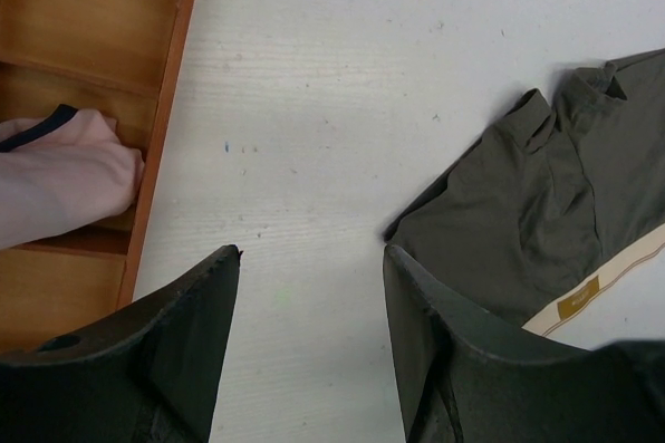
Estimate the camera's range to the gold label. Roughly is fine.
44 centimetres
Please report the left/right offset of the gold label from the gripper. Roughly is fine.
right 25 centimetres
